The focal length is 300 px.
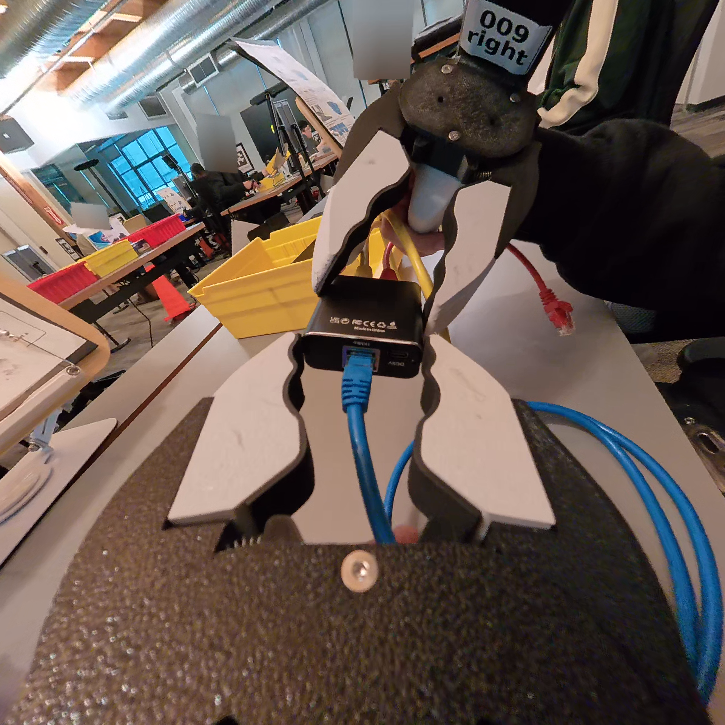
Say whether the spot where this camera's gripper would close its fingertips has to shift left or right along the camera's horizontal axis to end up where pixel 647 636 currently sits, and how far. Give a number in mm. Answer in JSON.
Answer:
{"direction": "right", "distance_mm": 43}

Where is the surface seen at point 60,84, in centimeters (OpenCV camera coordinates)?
(-476.7, -439.1, 480.3)

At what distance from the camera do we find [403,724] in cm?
3.6

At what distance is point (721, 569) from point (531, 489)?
16.0 cm

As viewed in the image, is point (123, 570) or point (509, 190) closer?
point (123, 570)

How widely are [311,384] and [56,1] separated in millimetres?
5005

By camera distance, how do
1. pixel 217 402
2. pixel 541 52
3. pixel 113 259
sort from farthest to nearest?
1. pixel 113 259
2. pixel 541 52
3. pixel 217 402

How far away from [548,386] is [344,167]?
0.21m

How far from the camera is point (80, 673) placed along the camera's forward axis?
0.136 feet

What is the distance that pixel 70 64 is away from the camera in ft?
15.19

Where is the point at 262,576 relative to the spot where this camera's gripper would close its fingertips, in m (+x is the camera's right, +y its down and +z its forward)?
(-0.015, 0.045, -0.095)

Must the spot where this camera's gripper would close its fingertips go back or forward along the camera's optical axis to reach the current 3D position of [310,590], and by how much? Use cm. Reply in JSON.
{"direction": "back", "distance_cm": 9.6}

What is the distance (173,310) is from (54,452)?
321.0 centimetres

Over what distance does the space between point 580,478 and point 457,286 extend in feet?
0.34

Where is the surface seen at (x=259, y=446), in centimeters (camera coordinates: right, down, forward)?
(-2.5, 2.1, 7.5)

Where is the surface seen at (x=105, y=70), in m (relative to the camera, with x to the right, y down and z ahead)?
(-4.013, -4.561, 4.750)

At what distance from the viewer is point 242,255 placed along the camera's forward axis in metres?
0.56

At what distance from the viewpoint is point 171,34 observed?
448.0 centimetres

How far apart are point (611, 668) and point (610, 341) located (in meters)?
0.28

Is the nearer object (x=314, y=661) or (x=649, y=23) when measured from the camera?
(x=314, y=661)

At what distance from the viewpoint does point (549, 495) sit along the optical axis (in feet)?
0.21

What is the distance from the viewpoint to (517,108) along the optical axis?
0.16 meters

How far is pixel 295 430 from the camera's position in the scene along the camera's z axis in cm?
7.9

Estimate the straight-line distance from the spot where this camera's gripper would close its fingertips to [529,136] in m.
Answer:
0.14

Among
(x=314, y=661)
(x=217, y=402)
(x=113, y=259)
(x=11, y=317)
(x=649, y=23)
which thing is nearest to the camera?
(x=314, y=661)

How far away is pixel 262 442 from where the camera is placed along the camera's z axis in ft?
0.25
